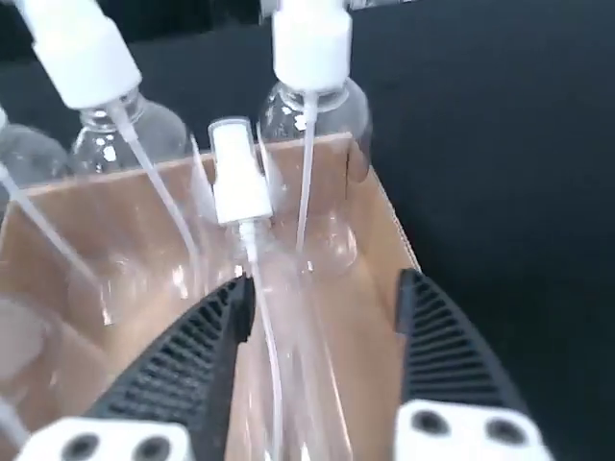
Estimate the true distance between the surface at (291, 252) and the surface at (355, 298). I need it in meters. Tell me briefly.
The distance from the surface at (291, 252) to the surface at (355, 298) is 0.038 meters.

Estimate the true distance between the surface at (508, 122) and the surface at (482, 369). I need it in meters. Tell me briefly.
The distance from the surface at (508, 122) to the surface at (482, 369) is 0.210 meters.

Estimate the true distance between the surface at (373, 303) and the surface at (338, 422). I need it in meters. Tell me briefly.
The distance from the surface at (373, 303) to the surface at (338, 422) is 0.053 meters.

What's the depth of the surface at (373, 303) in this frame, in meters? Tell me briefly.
In camera coordinates, the surface at (373, 303) has a depth of 0.202 meters.

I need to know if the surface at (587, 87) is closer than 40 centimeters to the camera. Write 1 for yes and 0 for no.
1

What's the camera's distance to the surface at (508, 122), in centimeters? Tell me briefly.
The depth of the surface at (508, 122) is 25.8 centimeters.

